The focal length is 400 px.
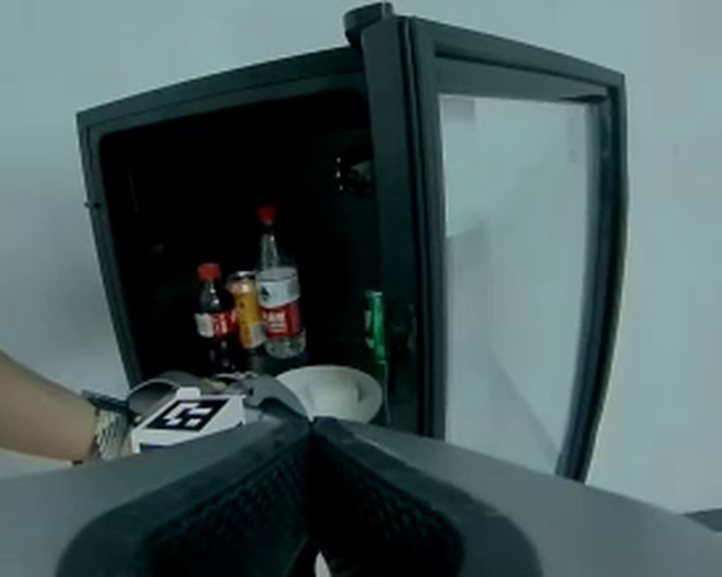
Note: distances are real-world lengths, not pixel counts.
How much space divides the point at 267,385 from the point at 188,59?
27.53 inches

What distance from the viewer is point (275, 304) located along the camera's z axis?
22.20 inches

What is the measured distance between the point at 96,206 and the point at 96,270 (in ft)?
1.067

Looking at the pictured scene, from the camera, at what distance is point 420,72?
0.209 meters

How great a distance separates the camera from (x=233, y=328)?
534mm

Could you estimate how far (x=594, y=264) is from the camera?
0.467m

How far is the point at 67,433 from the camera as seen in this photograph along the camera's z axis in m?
0.287

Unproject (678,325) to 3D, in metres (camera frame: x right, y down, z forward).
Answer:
(0.568, 0.079, 0.629)

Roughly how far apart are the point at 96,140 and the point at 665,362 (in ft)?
3.140

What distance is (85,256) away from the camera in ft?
2.060

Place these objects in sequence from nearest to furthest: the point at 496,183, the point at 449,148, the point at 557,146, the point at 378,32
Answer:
the point at 378,32, the point at 449,148, the point at 496,183, the point at 557,146

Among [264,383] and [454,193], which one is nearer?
[454,193]

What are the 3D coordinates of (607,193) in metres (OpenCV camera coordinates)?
(0.296, -0.106, 0.433)

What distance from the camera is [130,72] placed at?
2.163 feet

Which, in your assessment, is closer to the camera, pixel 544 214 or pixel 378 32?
pixel 378 32

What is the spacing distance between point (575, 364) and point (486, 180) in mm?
327

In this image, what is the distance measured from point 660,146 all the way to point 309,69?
0.580 m

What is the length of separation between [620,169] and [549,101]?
0.146 meters

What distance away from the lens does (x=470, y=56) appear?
0.777ft

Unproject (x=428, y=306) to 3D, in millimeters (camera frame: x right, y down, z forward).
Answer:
(43, 12, 257)

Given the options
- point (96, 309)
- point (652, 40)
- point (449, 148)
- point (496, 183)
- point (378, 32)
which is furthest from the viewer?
point (96, 309)

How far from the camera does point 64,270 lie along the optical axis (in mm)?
591

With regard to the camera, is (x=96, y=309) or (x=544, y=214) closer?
(x=544, y=214)
